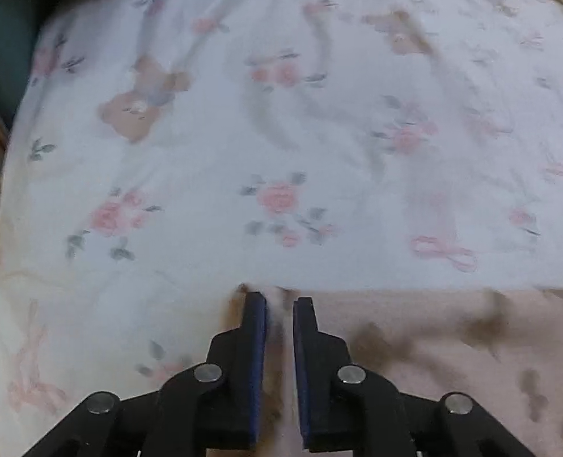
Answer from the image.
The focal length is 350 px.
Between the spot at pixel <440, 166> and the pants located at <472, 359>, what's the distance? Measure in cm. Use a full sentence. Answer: The distance separating the spot at pixel <440, 166> and the pants located at <472, 359> is roughly 13.0 cm.
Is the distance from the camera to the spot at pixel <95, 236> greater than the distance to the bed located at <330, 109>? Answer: nope
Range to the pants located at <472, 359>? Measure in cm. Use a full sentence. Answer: The range from the camera to the pants located at <472, 359> is 15.7 cm.
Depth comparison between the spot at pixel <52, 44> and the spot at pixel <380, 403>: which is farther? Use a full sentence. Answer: Of the two, the spot at pixel <52, 44> and the spot at pixel <380, 403>, the farther is the spot at pixel <52, 44>.
